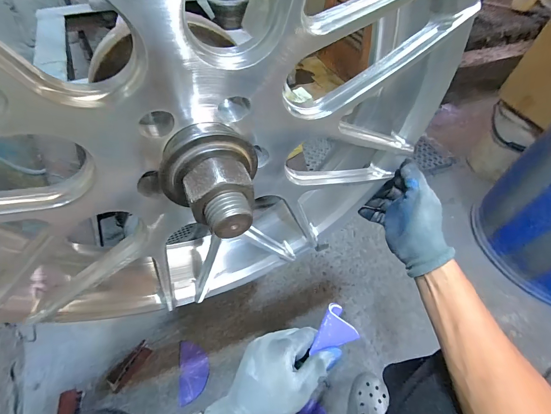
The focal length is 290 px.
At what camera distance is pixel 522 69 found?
1022 mm

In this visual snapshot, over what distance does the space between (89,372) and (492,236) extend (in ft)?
4.189

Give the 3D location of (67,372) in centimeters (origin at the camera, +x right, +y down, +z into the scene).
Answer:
(-51.4, 41.0, 70.6)

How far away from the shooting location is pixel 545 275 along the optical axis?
87.0 centimetres

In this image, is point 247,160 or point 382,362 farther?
point 382,362

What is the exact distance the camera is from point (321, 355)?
35.3cm

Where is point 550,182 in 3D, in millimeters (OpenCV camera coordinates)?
(754, -66, 782)

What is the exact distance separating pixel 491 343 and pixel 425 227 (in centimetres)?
14.1

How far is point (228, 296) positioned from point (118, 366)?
32.1 cm

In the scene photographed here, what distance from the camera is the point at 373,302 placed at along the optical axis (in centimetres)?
88.7

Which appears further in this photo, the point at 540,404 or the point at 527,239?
the point at 527,239

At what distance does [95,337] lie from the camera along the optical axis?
746mm

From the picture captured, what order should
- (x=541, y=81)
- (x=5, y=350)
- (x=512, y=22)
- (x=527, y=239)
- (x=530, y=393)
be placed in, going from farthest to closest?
(x=512, y=22) → (x=541, y=81) → (x=527, y=239) → (x=5, y=350) → (x=530, y=393)

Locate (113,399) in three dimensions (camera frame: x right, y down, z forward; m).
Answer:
(-0.392, 0.466, 0.691)

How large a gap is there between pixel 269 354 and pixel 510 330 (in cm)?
88.9

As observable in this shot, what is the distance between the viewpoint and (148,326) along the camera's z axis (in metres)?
0.786

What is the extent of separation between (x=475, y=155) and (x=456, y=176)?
17.9 cm

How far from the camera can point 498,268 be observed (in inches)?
38.44

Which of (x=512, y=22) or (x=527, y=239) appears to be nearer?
(x=527, y=239)

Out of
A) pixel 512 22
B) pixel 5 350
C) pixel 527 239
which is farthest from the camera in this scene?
pixel 512 22

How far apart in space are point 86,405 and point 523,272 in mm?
1283

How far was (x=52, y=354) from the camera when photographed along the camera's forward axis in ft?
2.386

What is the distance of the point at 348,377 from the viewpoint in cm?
76.9
